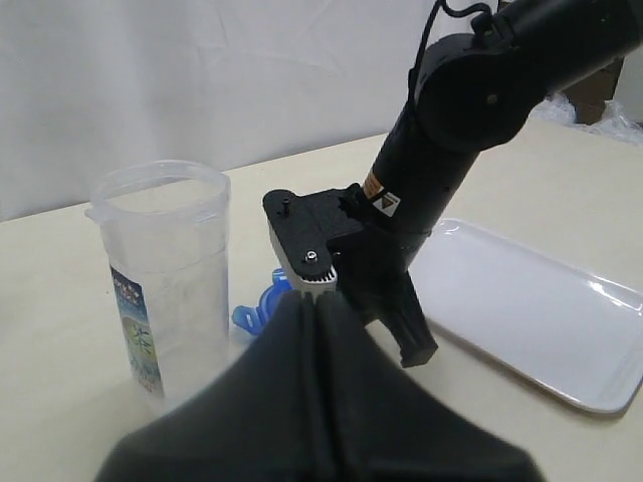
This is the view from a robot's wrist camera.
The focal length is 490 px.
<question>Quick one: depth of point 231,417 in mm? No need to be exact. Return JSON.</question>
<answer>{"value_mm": 64}</answer>
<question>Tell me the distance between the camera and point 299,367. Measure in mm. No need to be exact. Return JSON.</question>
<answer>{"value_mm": 82}</answer>
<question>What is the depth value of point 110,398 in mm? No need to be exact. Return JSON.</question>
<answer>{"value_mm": 373}</answer>
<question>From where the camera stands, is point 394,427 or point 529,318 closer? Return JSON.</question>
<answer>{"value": "point 394,427"}</answer>
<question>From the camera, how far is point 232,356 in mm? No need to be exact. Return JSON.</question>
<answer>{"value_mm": 410}</answer>
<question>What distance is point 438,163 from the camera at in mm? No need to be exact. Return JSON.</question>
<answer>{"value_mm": 303}</answer>
